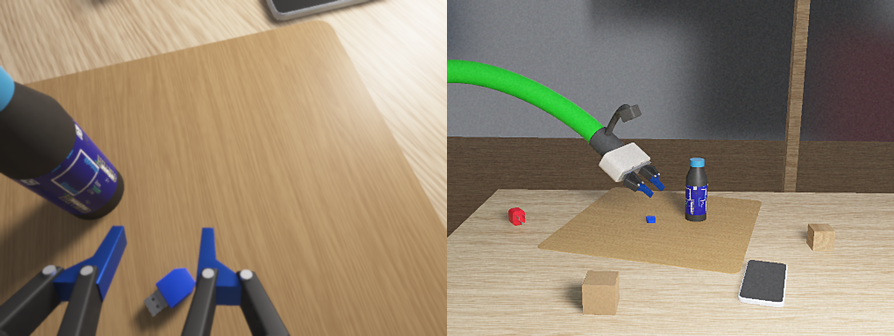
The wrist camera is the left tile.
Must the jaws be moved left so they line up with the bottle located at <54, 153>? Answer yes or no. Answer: Yes.
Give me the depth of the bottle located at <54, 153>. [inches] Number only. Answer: 6
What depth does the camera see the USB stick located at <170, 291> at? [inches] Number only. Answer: 8
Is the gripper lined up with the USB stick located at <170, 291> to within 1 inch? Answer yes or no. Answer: No.
